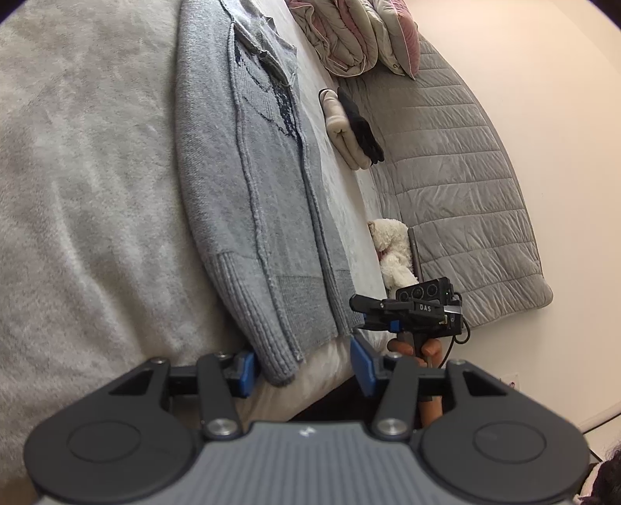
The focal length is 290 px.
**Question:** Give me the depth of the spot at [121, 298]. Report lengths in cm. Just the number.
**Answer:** 8.5

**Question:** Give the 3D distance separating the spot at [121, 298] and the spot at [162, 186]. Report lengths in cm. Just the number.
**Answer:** 5.7

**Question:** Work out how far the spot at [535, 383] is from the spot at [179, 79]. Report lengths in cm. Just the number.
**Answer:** 131.2

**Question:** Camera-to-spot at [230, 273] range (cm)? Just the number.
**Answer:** 13.1

